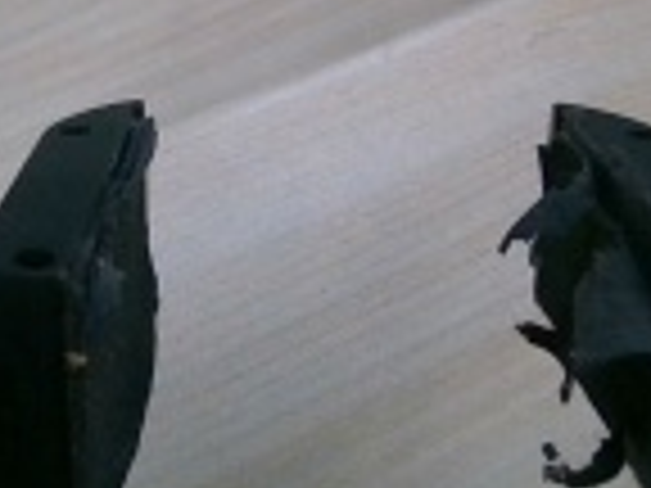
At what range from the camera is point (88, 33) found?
6.90 inches

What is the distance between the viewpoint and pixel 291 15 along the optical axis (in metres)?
0.185

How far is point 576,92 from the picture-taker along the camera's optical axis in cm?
18.5

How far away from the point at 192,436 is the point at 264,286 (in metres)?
0.026

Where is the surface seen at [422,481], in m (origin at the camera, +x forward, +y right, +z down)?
(0.148, 0.014, 0.034)

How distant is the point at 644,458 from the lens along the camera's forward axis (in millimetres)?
87

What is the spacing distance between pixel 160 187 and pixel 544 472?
0.074 m

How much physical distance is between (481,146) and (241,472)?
7.1 centimetres

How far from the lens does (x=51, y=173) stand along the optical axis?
8.8 centimetres

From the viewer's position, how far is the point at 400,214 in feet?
0.550

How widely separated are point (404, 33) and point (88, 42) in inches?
2.35

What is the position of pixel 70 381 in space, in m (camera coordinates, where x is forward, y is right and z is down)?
(0.075, -0.020, 0.010)

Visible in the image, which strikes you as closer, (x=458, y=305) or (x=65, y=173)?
(x=65, y=173)

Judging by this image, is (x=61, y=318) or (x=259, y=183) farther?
(x=259, y=183)

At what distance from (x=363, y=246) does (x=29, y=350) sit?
3.71 inches

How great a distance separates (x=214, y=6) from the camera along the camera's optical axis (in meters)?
0.183

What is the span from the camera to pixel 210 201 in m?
0.163

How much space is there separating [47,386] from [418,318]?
91mm

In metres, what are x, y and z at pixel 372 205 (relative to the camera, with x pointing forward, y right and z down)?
(0.167, 0.008, -0.007)

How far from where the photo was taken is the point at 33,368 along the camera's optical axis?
75 mm
